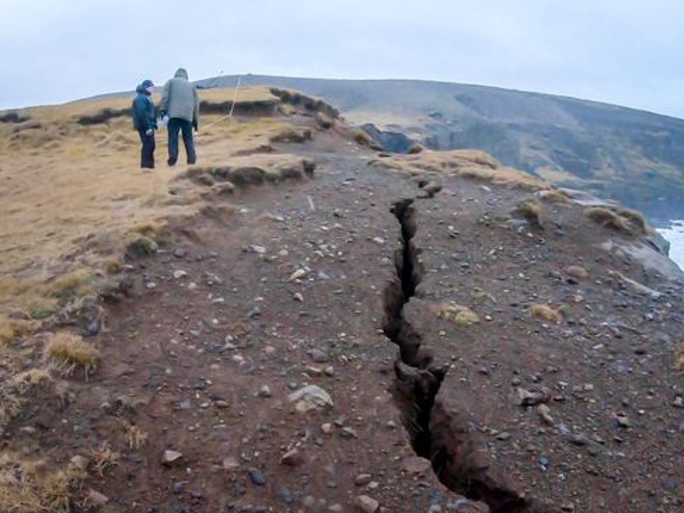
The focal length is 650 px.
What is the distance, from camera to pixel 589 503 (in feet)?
21.3

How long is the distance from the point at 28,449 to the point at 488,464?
4.67m

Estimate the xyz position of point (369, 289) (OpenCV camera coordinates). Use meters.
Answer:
(0.44, 0.53, 10.46)

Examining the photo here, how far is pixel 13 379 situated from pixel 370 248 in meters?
6.54

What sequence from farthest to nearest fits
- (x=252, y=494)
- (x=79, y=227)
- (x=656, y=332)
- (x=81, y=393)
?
(x=79, y=227) → (x=656, y=332) → (x=81, y=393) → (x=252, y=494)

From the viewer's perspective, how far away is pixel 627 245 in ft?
44.8

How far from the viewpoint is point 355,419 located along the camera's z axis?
7227 mm

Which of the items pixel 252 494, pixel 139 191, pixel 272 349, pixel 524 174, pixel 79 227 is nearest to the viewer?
pixel 252 494

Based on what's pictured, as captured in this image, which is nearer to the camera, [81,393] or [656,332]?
[81,393]

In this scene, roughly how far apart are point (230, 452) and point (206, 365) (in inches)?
64.6

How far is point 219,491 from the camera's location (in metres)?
6.10

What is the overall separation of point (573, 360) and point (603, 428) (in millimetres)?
1453

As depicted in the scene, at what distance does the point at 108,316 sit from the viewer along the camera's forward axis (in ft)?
29.1

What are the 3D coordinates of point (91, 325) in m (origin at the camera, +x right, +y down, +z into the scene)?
(-3.27, 0.91, 8.56)

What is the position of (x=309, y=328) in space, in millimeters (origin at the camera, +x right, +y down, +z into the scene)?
(-459, 1012, 9124)

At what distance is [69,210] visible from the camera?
1416cm

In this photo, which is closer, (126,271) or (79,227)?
(126,271)

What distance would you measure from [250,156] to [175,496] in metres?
13.4

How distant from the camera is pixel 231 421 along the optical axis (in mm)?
7018

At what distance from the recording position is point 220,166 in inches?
621

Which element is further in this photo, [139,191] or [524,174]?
[524,174]

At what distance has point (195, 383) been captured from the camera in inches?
298

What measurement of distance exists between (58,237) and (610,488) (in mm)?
10050
